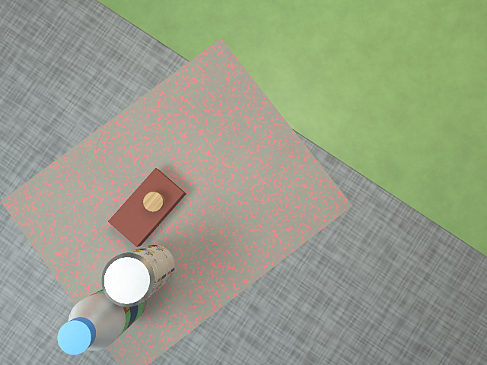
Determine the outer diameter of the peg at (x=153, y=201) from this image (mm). 24
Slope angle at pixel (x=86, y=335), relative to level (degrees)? 1
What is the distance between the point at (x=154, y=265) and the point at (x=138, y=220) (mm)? 115
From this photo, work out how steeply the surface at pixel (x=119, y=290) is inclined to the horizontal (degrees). 0
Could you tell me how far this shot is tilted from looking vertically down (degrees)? 5
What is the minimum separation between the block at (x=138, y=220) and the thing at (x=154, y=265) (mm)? 5
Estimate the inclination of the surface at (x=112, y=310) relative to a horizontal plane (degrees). 69
